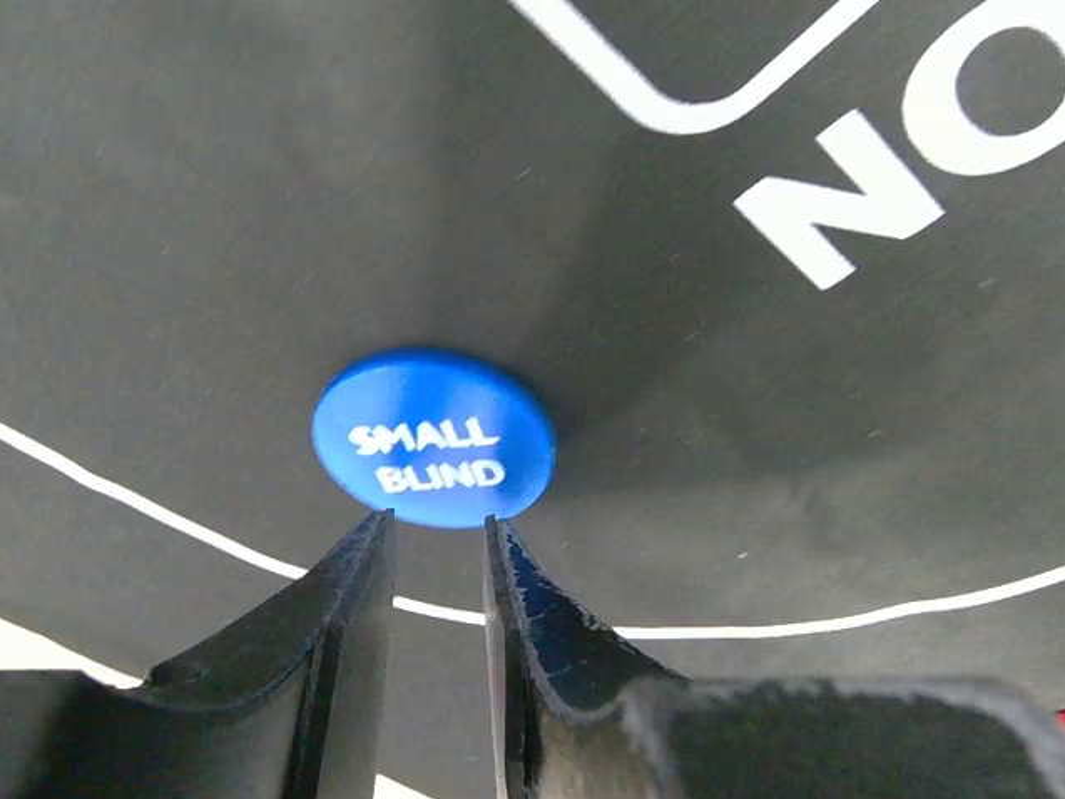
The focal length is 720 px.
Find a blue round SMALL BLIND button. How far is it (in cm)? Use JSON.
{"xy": [433, 435], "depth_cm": 14.1}
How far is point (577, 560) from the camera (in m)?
0.171
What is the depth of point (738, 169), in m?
0.098
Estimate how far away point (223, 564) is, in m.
0.198
